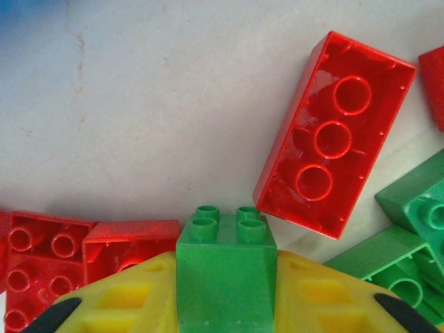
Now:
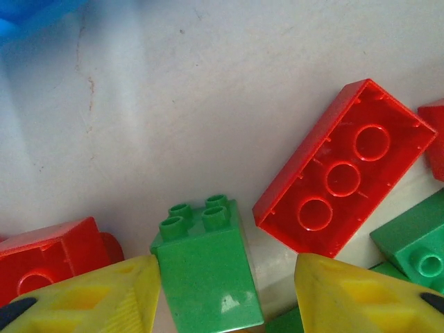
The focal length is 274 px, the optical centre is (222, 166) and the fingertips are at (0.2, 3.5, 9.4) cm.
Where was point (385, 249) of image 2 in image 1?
[391, 210]
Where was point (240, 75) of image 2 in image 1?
[232, 31]
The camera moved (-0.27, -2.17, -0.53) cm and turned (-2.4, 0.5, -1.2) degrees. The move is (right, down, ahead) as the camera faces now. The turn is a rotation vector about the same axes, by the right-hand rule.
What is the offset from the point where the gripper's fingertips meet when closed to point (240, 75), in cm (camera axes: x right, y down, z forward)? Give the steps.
Match in image 1: (232, 31)
Lens distortion: small
With the camera's turn undone = (232, 31) rotated by (2.4, -0.5, 1.2) degrees = (233, 17)
Disparity in y = 17 - 75 = -58 px
Pixels from centre = 17 - 166 = -149 px
Depth = (focal length × move down - pixels from centre × move ahead) / disparity = (274 × (-2.17) - (-149) × (-0.53)) / (-58) = (-594.58 - 78.97) / (-58) = -673.55 / (-58) = 11.6 cm
Right of the camera = (x - centre x) × depth / focal length = (240 - 222) × 11.6 / 274 = 0.8 cm
Down from the camera = (y - centre y) × depth / focal length = (75 - 166) × 11.6 / 274 = -3.9 cm
Offset = (right, down, depth) - fingertips = (0.8, -3.9, 11.6) - (0.2, 3.5, 9.4) = (0.6, -7.4, 2.2) cm
Between the fingers? no
